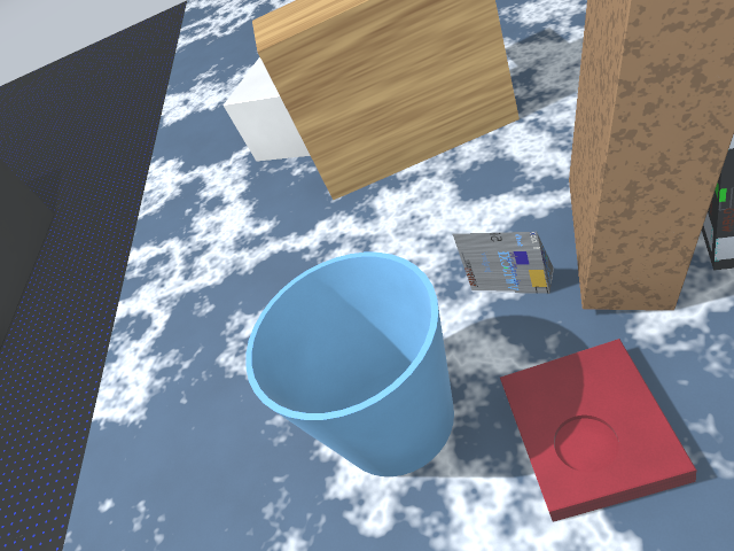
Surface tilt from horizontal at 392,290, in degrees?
Roughly 80 degrees

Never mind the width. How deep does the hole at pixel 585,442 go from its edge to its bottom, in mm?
Roughly 3 mm

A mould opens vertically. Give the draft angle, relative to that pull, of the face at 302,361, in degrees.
Roughly 10 degrees

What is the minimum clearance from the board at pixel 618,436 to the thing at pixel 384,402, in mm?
Roughly 25 mm

